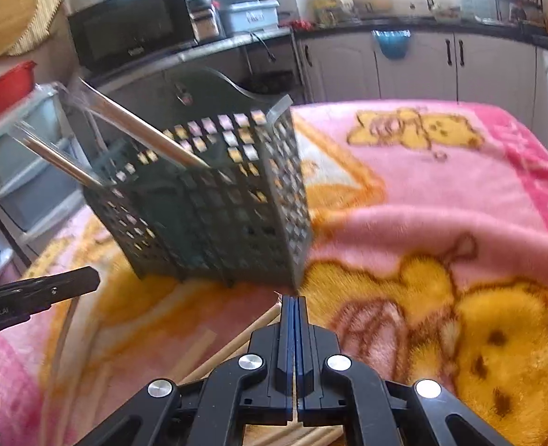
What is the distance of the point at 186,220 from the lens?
19.6 cm

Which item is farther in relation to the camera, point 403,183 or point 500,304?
point 403,183

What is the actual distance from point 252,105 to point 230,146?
0.126 feet

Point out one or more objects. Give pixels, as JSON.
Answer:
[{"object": "pink cartoon-bear blanket", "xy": [459, 207]}]

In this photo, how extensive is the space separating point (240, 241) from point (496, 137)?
1.303 ft

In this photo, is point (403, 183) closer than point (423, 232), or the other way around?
point (423, 232)

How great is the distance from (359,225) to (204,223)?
12.7cm

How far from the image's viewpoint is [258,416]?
6.6 cm

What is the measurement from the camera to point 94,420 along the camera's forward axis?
0.477 ft

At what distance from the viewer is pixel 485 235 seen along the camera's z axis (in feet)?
0.596

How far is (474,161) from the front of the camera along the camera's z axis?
0.283 m

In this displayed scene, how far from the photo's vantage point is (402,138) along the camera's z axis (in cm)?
36.7

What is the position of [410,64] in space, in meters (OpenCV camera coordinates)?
(0.639, -0.776, 1.120)

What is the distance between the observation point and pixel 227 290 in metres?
0.227

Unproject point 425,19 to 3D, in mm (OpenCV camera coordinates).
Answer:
(831, -1172, 1156)

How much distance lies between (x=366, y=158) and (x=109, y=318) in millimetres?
340

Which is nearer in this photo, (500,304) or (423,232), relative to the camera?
(500,304)

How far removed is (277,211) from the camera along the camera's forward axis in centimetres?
17.0
